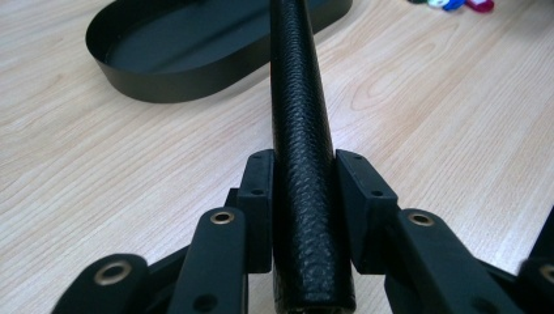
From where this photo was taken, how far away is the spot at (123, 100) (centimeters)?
Approximately 23.9 cm.

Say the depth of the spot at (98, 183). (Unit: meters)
Close to 0.192 m.

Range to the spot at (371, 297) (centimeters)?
The depth is 14.7 cm.

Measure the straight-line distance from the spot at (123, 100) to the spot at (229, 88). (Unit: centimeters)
roughly 9.0 cm

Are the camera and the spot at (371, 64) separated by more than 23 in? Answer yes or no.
No

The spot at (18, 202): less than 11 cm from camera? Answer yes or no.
No

